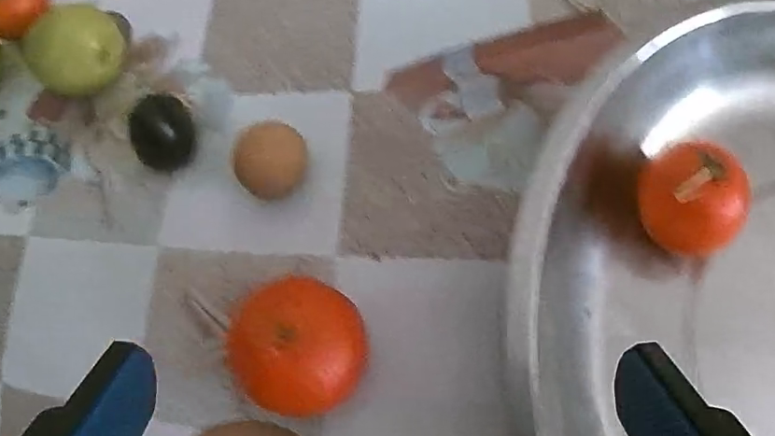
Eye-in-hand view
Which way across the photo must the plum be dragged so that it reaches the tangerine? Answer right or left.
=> right
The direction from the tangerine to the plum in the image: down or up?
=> up
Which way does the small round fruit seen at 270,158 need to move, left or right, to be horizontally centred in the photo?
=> right
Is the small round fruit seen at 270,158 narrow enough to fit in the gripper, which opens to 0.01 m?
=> no
